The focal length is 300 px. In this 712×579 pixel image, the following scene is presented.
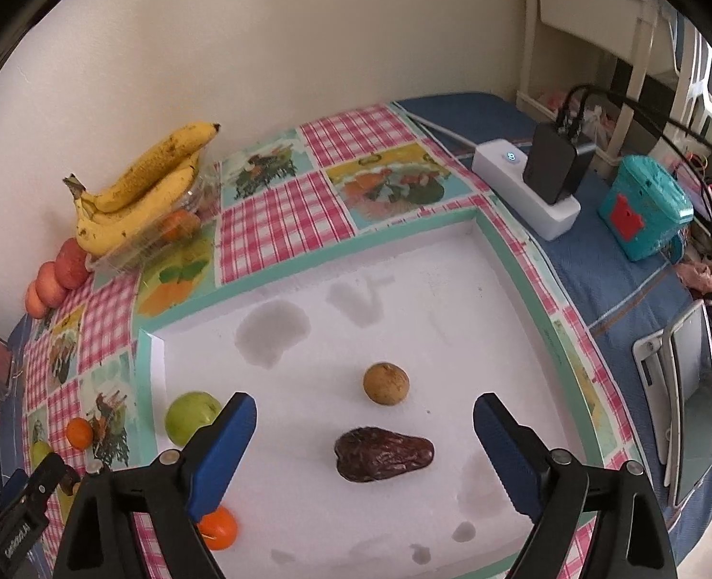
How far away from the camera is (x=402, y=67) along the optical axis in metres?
0.335

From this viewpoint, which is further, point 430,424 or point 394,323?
point 394,323

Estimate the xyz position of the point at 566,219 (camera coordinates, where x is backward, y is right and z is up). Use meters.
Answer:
(-0.203, 0.180, 0.065)

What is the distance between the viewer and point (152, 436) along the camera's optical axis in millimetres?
161

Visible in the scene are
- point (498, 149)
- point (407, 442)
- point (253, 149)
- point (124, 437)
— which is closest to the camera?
point (407, 442)

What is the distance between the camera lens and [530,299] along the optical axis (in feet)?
0.547

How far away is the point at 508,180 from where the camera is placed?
0.230 meters

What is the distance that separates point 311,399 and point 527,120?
45.3 cm

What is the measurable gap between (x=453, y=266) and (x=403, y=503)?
0.543 feet

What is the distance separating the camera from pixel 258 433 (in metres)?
0.172

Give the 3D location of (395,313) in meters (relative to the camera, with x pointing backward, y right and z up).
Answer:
(-0.199, 0.027, -0.016)

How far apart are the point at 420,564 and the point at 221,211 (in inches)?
14.61

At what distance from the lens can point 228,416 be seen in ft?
0.287

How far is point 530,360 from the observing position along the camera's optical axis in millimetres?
168

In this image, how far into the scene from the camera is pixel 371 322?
0.652 ft

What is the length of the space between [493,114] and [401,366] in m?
0.380

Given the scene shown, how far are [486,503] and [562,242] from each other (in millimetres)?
219

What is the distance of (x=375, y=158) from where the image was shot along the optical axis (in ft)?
0.987

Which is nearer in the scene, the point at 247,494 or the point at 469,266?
the point at 247,494

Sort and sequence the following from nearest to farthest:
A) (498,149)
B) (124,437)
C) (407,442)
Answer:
(407,442) < (124,437) < (498,149)

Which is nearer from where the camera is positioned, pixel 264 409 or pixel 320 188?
pixel 264 409

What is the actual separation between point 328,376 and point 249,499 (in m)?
0.105

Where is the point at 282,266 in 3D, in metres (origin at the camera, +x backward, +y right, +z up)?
(-0.201, -0.051, 0.016)
